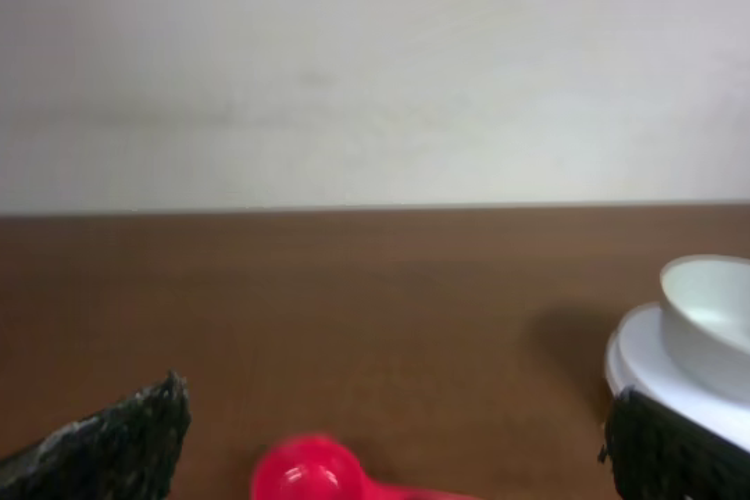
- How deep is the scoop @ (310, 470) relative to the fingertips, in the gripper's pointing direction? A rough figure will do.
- Approximately 11 centimeters.
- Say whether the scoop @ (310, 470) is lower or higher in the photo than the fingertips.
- Lower.
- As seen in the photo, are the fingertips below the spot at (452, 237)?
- Yes.
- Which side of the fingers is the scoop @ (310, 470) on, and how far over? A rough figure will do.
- Left by 5 centimeters.
